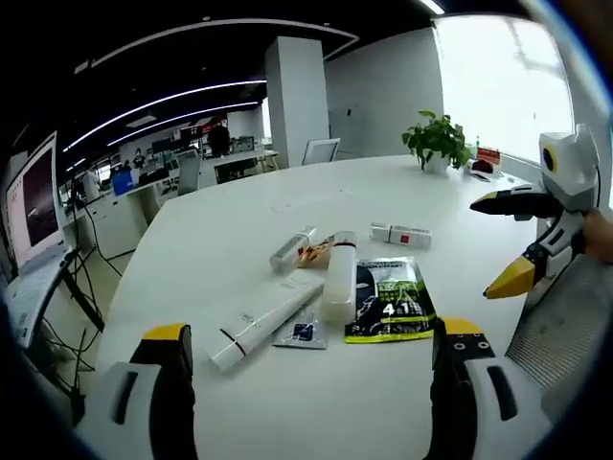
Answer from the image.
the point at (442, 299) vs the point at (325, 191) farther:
The point at (325, 191)
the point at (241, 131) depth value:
507.9 cm
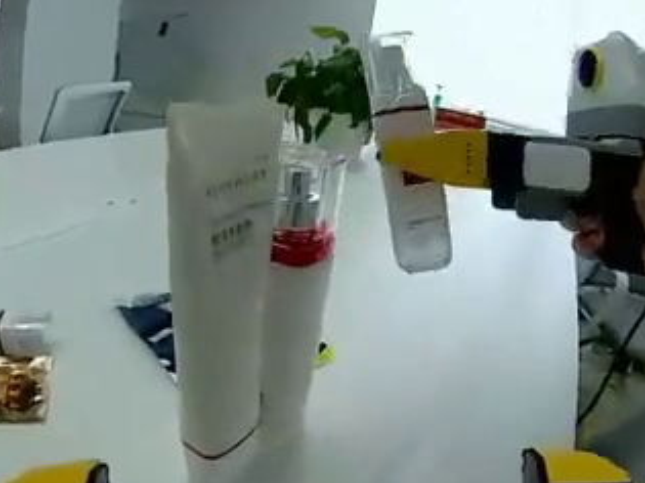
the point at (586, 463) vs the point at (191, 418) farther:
The point at (191, 418)
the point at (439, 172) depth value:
19.1 cm
